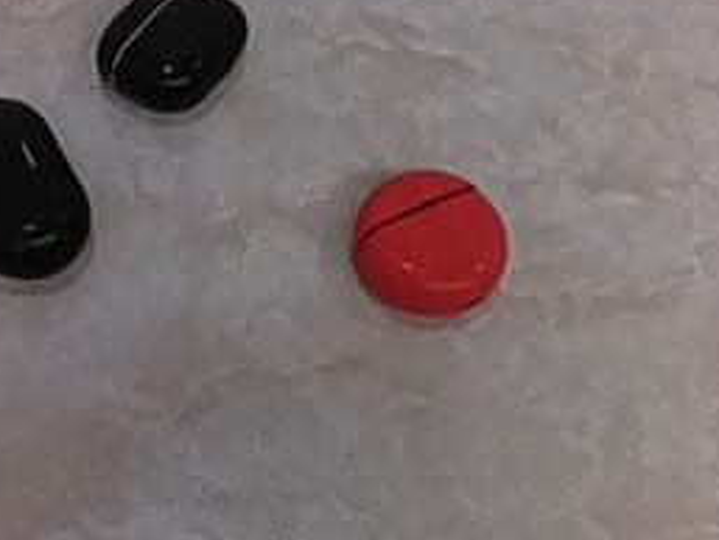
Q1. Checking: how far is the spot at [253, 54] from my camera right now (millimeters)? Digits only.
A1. 363

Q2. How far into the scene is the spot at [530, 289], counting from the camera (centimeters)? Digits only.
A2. 32.9

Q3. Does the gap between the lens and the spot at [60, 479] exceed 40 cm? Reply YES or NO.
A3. NO

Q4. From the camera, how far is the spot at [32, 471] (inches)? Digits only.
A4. 10.7

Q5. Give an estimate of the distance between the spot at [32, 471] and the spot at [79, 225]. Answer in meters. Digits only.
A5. 0.076

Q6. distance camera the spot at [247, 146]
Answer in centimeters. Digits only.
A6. 34.1

